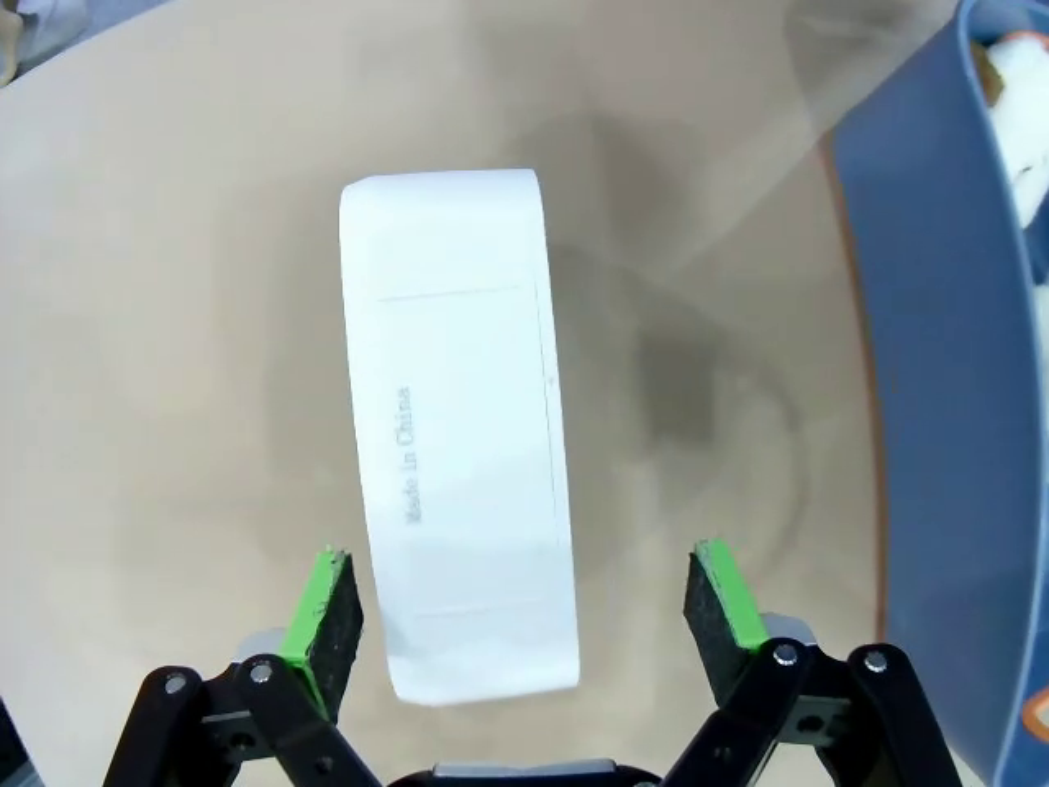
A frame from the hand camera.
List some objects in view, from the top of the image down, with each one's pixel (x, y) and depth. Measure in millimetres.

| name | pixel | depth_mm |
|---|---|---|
| blue storage bin | [948, 269] | 141 |
| white rectangular box | [453, 356] | 125 |

